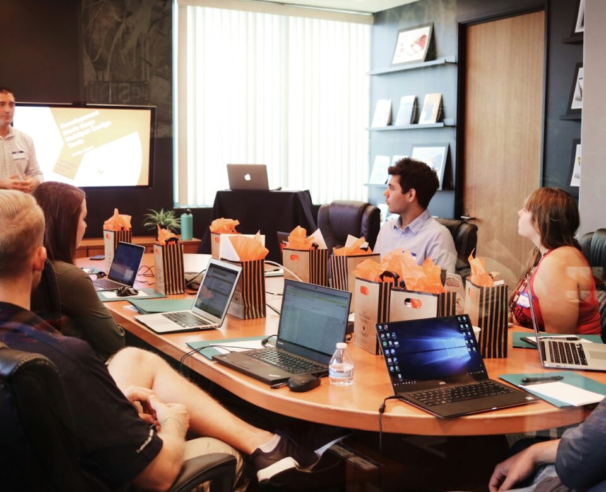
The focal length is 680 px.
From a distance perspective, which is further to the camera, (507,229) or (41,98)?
(41,98)

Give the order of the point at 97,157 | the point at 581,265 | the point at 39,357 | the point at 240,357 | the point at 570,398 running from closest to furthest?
1. the point at 39,357
2. the point at 570,398
3. the point at 240,357
4. the point at 581,265
5. the point at 97,157

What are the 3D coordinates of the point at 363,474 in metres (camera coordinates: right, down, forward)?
(0.17, 0.64, 1.89)

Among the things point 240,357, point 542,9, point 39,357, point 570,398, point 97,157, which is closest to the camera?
point 39,357

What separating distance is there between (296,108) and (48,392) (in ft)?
12.6

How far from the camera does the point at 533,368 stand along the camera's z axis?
191 centimetres

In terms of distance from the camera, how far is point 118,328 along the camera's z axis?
221 cm

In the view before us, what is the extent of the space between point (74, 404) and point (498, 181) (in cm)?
308

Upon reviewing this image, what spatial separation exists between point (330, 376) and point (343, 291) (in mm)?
244

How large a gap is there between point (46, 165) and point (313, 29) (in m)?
2.00

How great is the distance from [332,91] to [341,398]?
125 inches

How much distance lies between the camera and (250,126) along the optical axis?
4.70 m

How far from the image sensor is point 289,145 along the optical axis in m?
4.79

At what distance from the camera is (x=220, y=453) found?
5.08ft

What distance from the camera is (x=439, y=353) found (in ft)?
5.83

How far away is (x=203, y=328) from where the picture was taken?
2.41 m

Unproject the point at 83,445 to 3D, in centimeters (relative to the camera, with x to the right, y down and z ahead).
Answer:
(-39, 35, 120)

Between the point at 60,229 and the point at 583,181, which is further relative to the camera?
the point at 583,181

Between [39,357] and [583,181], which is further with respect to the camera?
[583,181]

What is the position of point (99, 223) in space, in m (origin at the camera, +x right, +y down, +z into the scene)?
(-1.22, -0.13, 4.05)

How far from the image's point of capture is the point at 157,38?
205 inches

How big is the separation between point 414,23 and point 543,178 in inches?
50.5

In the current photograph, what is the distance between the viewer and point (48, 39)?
15.8 feet
